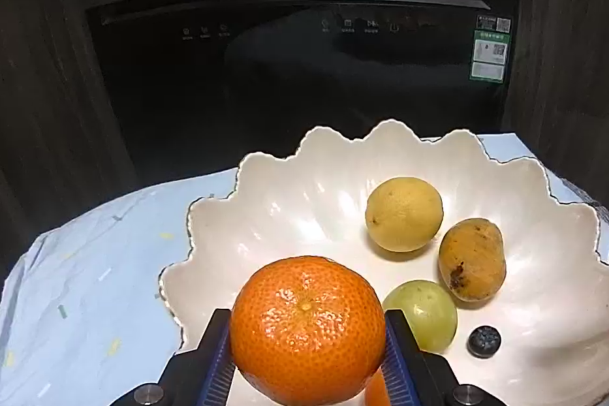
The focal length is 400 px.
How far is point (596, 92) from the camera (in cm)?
40.4
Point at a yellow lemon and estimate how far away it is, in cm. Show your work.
Position in the image: (404, 215)
Edge pixels: (365, 215), (443, 215)
Size in the image = 443 - 365 = 78 px
Physical size: about 5.6 cm
Distance = focal length * physical size / size in the image = 400 * 5.6 / 78 = 28.7 cm
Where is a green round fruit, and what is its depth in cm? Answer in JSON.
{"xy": [425, 314], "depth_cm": 21.0}
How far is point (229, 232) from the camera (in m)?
0.27
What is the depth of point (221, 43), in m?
0.48
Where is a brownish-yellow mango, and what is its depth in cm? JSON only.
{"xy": [472, 260], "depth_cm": 24.2}
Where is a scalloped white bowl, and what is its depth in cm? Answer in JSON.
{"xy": [561, 316], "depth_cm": 22.2}
